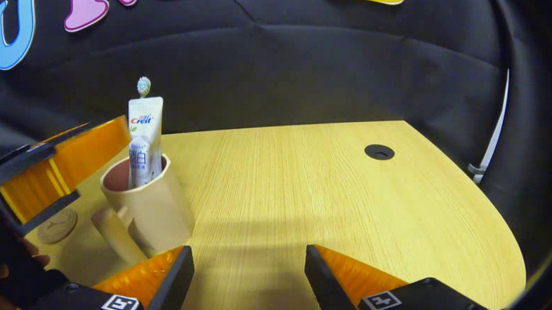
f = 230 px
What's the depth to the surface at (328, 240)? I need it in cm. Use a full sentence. Measured from the camera, the surface at (328, 240) is 21.3 cm away.
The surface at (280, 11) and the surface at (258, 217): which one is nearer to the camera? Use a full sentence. Of the surface at (280, 11) and the surface at (258, 217), the camera is closer to the surface at (258, 217).
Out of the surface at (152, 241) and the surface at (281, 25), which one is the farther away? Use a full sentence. Of the pair the surface at (152, 241) and the surface at (281, 25), the one farther out is the surface at (281, 25).
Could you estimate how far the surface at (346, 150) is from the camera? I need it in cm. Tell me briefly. The depth of the surface at (346, 150) is 37.4 cm.
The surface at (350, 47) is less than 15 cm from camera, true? No
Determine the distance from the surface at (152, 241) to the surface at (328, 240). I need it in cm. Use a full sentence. Going straight from the surface at (152, 241) to the surface at (328, 240) covers 17.9 cm.
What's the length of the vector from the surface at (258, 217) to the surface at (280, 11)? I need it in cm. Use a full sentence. The direct distance between the surface at (258, 217) and the surface at (280, 11) works out to 36.3 cm.
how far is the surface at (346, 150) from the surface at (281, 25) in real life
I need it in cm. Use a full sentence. The segment joining the surface at (281, 25) and the surface at (346, 150) has a length of 26.8 cm.
